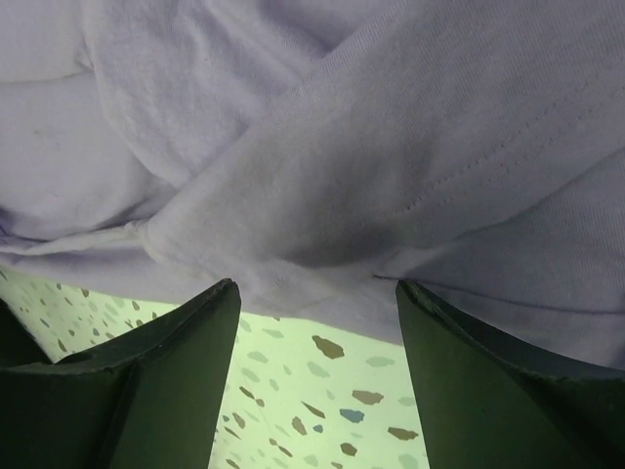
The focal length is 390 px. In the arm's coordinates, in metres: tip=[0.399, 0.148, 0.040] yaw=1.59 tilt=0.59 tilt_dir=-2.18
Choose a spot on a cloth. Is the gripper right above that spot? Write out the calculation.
Cloth: at (437, 147)
Going straight down, the gripper lands at: (337, 263)
Offset right in the picture ≈ 0.034 m
Offset up in the picture ≈ 0.056 m
Picture right, in the arm's axes = (cos(yaw), sin(yaw)) = (cos(1.59), sin(1.59)) = (-0.019, 1.000)
Picture up, in the arm's axes = (-sin(yaw), cos(yaw)) = (-1.000, -0.019)
Move = offset right · picture right + offset up · picture up = 0.034 · (-0.019, 1.000) + 0.056 · (-1.000, -0.019) = (-0.057, 0.033) m
New position = tip + move = (0.399, 0.148) + (-0.057, 0.033) = (0.342, 0.181) m
Length of the move = √((-0.057)² + 0.033²) = 0.066 m
Lined up (within 0.02 m)? 0.066 ≥ 0.02, so no
